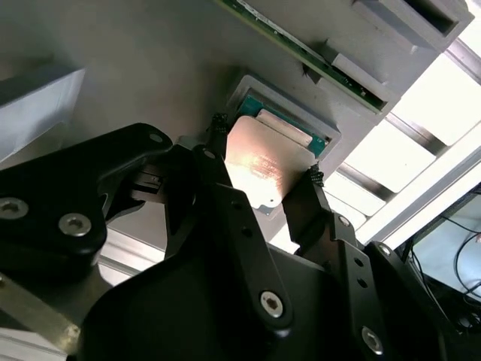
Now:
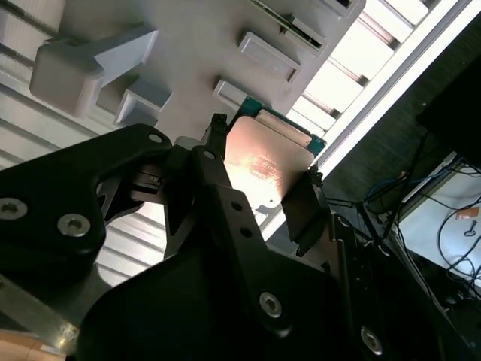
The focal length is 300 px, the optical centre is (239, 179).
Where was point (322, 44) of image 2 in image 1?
[385, 102]
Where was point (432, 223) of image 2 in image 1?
[449, 246]
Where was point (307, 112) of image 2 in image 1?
[341, 191]
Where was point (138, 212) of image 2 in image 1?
hidden
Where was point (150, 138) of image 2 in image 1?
on the gripper
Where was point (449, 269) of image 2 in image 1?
[467, 293]
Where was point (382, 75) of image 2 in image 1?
[469, 139]
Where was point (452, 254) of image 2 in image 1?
[470, 278]
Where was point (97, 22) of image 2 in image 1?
out of view
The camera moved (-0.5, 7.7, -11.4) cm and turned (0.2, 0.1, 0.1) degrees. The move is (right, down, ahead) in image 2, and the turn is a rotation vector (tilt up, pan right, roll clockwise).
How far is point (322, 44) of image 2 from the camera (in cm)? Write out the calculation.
Match in image 1: (385, 102)
Lens distortion: small
With the camera's turn undone = (385, 102) rotated by (-0.2, -0.1, -0.1) degrees = (384, 103)
Disparity in x = 384 - 322 = 62 px
Pixels from centre = 384 - 239 = 145 px
Depth = (focal length * move right - pixels from centre * move ahead) / disparity = (300 * (-0.5) - 145 * (-11.4)) / 62 = (-150 - (-1653)) / 62 = 1503 / 62 = 24.2 cm
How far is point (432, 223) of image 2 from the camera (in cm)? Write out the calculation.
Match in image 1: (449, 246)
Lens distortion: small
With the camera's turn undone = (449, 246) rotated by (-0.2, -0.1, -0.1) degrees = (449, 247)
Disparity in y = 247 - 223 = 24 px
Pixels from centre = 247 - 179 = 68 px
Depth = (focal length * move down - pixels from centre * move ahead) / disparity = (300 * 7.7 - 68 * (-11.4)) / 24 = (2310 - (-775.2)) / 24 = 3085.2 / 24 = 128.5 cm
